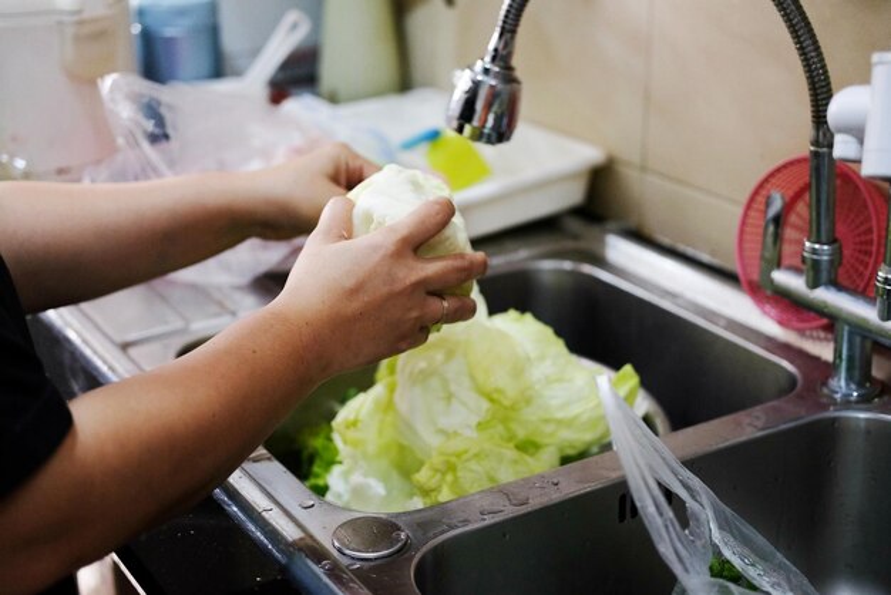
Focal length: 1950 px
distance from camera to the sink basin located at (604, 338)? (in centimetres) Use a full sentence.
The distance between the lens and the sink basin located at (604, 338) is 166.6 centimetres.

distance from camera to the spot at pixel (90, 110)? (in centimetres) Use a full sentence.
The distance between the lens and the spot at pixel (90, 110) is 169.9 centimetres.

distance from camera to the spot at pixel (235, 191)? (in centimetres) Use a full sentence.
The distance between the lens and the spot at pixel (235, 191) is 143.4 centimetres.

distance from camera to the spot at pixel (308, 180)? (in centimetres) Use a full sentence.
The distance between the lens and the spot at pixel (308, 180) is 144.3 centimetres.

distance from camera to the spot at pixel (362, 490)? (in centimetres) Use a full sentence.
The distance between the lens and the spot at pixel (362, 490) is 141.3 centimetres.

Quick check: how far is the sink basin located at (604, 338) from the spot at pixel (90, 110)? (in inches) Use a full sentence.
The direct distance between the sink basin located at (604, 338) and the spot at pixel (90, 110) works out to 19.3 inches.

